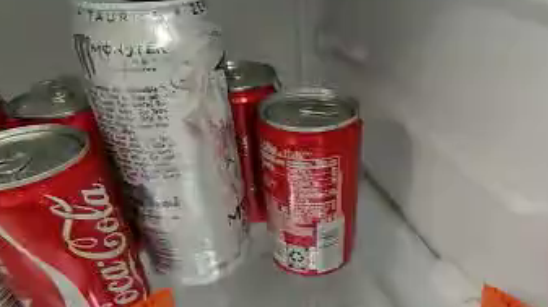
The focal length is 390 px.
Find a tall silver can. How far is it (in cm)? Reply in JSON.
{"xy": [168, 132], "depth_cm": 18.2}
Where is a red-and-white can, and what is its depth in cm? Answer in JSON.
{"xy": [52, 224], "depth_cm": 16.0}
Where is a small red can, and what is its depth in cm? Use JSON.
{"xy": [311, 185], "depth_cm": 20.7}
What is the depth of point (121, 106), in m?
0.171
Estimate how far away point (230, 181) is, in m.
0.217
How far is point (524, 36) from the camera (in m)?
0.167
